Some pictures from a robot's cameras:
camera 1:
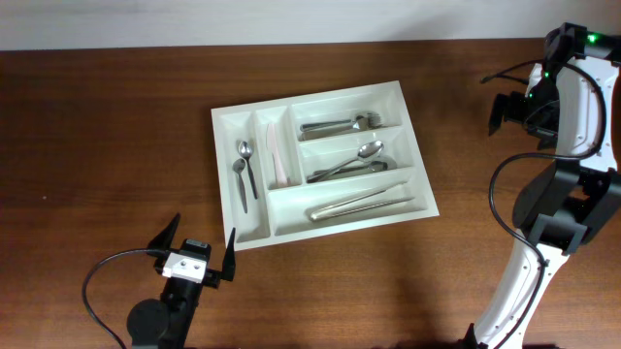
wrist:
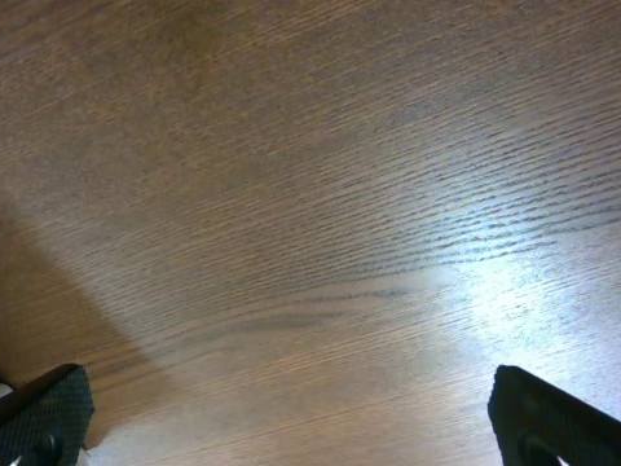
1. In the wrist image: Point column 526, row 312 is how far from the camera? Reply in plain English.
From the lens, point column 526, row 312 is about 23.3 cm away.
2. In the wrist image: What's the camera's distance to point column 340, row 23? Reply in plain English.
The camera depth at point column 340, row 23 is 16.1 cm.
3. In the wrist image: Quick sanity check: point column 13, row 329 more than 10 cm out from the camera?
yes
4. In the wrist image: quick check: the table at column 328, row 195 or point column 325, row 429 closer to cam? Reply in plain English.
The table at column 328, row 195 and point column 325, row 429 differ in depth, and the closer of them is the table at column 328, row 195.
